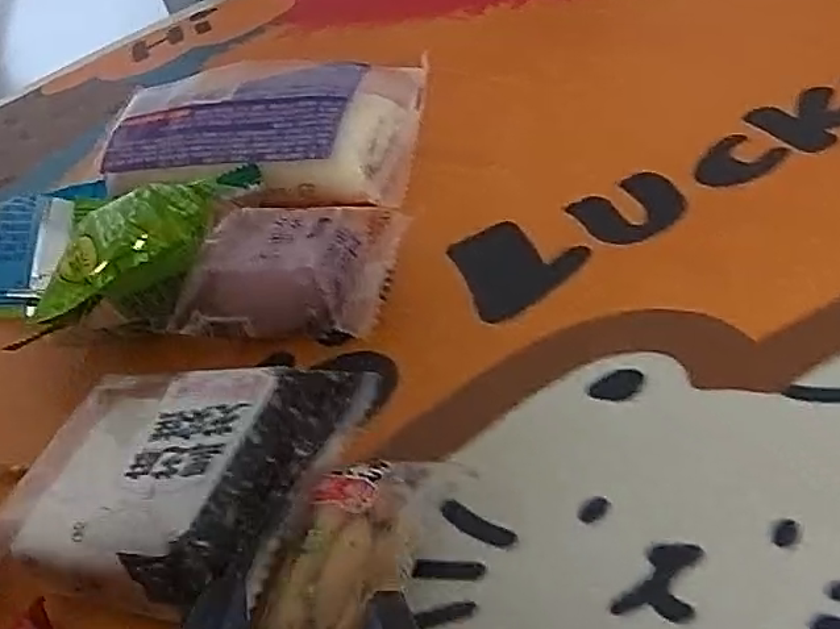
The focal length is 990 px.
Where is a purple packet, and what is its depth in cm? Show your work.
Position in the image: (288, 275)
Edge pixels: (190, 273), (390, 273)
Apparent size = 390 − 190 = 200 px
Physical size ≈ 5.1 cm
Depth = focal length × physical size ÷ apparent size = 990 × 5.1 ÷ 200 = 25.2 cm
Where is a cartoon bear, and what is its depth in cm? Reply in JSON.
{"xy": [325, 598], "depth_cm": 14.0}
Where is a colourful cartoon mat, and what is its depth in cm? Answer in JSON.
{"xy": [736, 453], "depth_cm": 17.7}
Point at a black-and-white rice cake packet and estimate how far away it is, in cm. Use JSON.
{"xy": [181, 479], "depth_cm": 16.6}
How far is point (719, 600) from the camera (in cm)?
15.6
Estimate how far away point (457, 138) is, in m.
0.31
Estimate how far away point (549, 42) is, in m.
0.35
